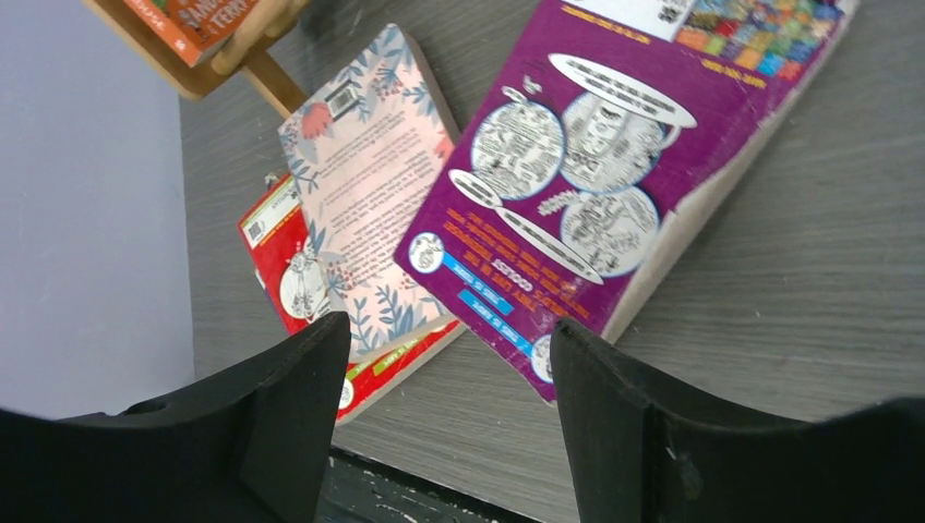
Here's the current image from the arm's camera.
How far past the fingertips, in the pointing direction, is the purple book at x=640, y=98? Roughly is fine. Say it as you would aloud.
one hundred ten millimetres
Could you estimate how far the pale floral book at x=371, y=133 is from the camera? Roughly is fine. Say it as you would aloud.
three hundred twenty-three millimetres
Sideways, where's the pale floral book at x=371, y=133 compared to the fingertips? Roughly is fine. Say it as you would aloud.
fifty-five millimetres to the left
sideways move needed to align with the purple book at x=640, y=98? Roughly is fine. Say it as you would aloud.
eighty-five millimetres to the right
